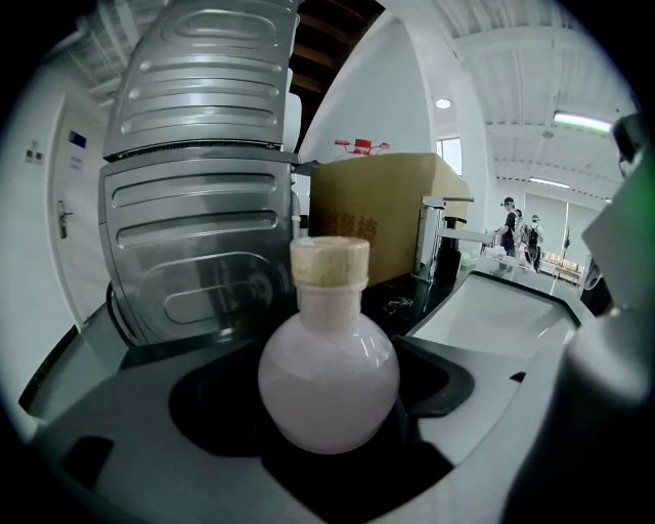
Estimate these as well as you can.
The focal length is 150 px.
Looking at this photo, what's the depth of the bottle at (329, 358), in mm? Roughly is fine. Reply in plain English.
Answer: I'd say 70 millimetres.
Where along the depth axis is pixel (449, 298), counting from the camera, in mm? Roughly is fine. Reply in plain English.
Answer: Maybe 228 millimetres.
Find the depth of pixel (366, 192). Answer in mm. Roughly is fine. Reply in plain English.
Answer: The camera is 428 millimetres from pixel (366, 192).
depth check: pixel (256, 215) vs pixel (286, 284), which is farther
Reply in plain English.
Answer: Pixel (286, 284), it's more distant.
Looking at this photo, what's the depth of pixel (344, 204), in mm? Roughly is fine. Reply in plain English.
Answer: I'd say 515 millimetres.
